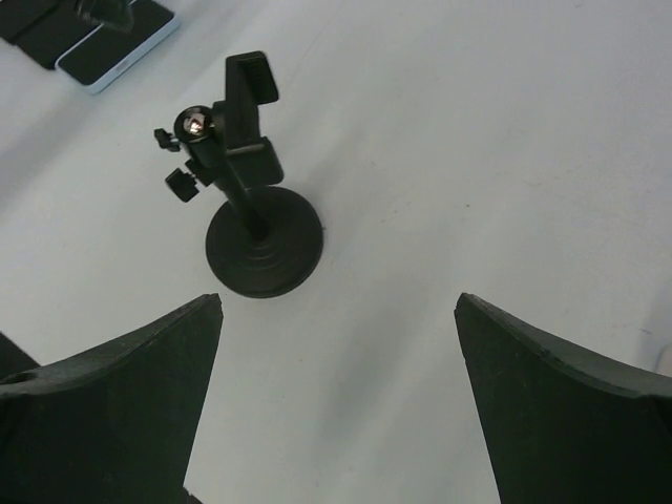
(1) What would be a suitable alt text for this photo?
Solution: A robot gripper's view of a black stand with a round base on a pale tabletop.
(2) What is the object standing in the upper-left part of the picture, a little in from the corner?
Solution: It is a black stand with a clamp-like holder, which looks like an empty phone holder.
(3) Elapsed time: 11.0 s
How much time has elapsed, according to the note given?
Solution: The elapsed time is 11.0 seconds.
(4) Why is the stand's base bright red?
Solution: It isn't red; the base is black.
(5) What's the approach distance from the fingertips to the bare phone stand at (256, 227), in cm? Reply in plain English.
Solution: 16.7 cm forward.
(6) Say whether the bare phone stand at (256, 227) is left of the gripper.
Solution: yes
